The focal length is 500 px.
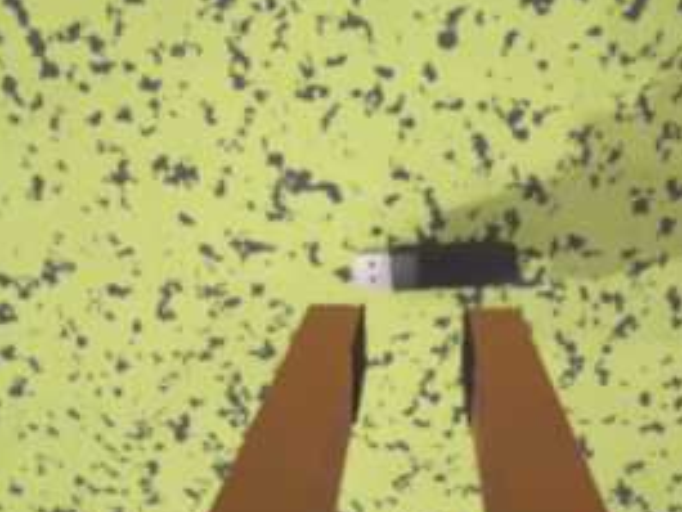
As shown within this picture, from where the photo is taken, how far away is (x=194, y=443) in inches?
8.22

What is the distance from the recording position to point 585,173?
0.490 ft

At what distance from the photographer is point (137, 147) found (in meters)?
0.172

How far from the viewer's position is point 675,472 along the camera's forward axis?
0.588ft

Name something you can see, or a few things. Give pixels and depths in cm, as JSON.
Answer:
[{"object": "plug", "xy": [438, 266], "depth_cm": 16.0}]

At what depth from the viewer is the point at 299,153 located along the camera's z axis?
16.3 centimetres

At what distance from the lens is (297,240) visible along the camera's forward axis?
6.83 inches
